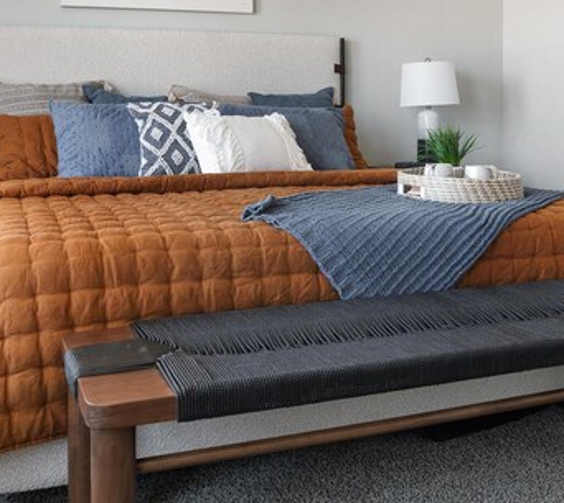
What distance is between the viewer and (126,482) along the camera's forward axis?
1.35m

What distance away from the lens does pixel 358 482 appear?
6.78 ft

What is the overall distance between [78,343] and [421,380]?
0.68 metres

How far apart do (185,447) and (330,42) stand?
312cm

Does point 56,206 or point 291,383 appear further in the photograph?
point 56,206

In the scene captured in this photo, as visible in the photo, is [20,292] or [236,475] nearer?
[20,292]

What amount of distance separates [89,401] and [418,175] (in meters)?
1.63

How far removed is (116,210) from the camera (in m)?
2.37

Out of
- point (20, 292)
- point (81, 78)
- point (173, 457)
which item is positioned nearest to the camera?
point (173, 457)

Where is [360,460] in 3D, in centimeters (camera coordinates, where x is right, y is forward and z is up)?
(21, 219, -56)

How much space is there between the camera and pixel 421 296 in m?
1.98

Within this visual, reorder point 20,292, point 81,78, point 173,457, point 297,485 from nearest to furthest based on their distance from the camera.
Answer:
1. point 173,457
2. point 20,292
3. point 297,485
4. point 81,78

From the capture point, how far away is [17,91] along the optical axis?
3718mm

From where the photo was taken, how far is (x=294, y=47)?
4354 mm

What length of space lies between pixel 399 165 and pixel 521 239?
7.24ft

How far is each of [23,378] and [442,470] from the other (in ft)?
3.56

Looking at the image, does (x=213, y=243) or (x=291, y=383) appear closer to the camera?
(x=291, y=383)

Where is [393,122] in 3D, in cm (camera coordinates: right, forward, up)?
(65, 472, 75)

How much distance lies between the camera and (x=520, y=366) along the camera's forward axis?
1.63 meters

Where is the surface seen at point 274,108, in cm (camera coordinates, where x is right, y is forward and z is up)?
(-3, 381, 68)

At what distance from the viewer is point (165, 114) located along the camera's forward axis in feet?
10.9

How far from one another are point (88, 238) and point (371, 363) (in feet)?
2.47

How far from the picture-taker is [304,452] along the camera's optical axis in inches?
89.5
